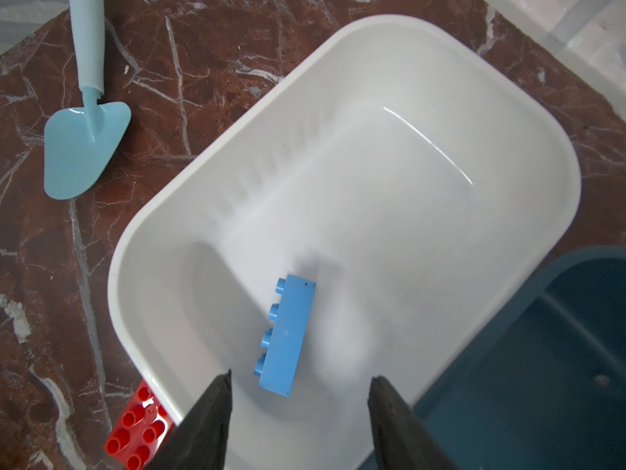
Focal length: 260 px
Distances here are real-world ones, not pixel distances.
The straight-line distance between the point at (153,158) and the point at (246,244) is eleven centimetres.
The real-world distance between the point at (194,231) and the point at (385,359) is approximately fifteen centimetres.
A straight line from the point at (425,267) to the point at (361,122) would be twelve centimetres long.
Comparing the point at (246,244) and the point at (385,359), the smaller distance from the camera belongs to the point at (385,359).
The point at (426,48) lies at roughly eighteen centimetres from the camera.
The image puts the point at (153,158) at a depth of twenty-two centimetres.
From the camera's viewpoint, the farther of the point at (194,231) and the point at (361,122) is the point at (361,122).
